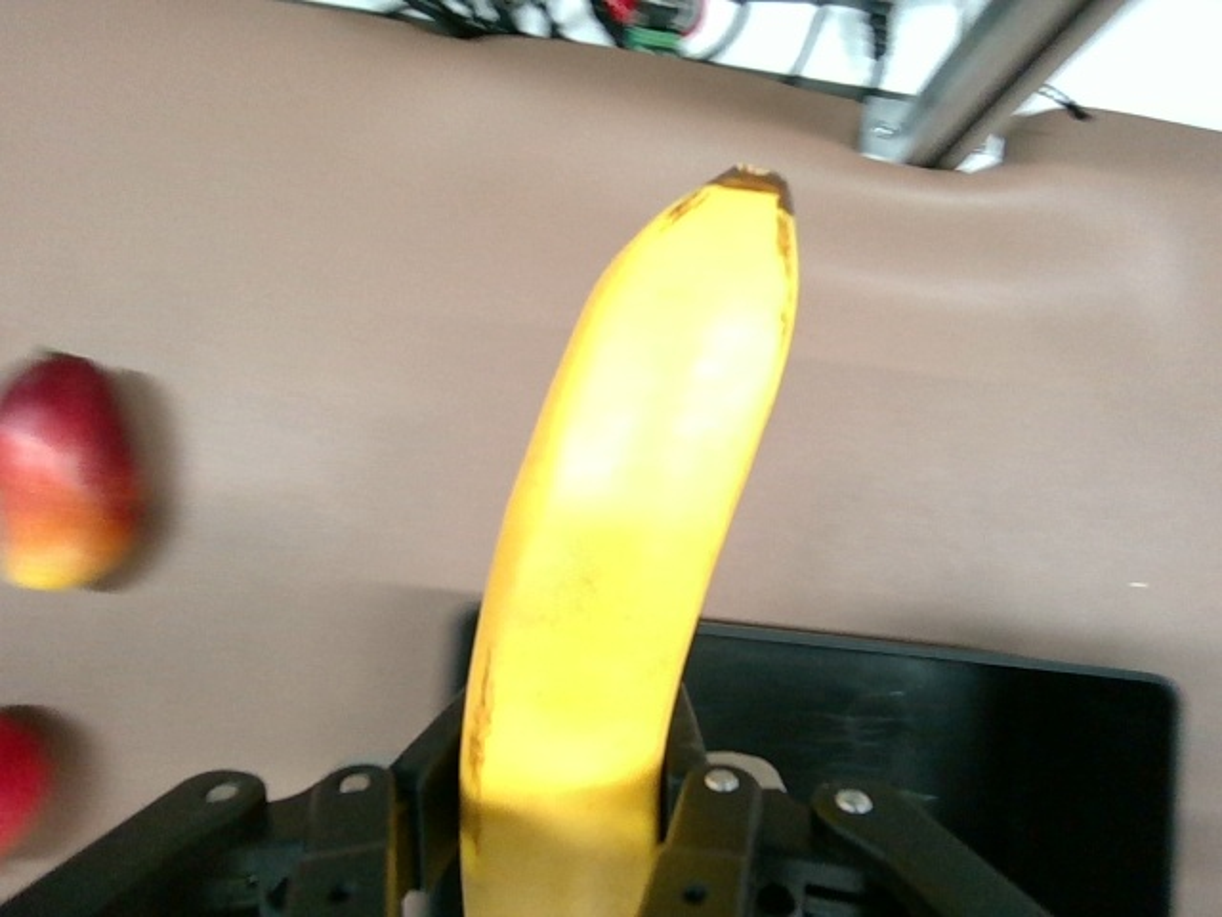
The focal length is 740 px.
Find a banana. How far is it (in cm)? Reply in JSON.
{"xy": [631, 497], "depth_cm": 11.8}
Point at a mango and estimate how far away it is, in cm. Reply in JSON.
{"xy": [67, 469], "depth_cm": 36.1}
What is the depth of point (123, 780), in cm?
40.0
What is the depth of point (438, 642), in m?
0.411
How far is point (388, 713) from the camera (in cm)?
40.8
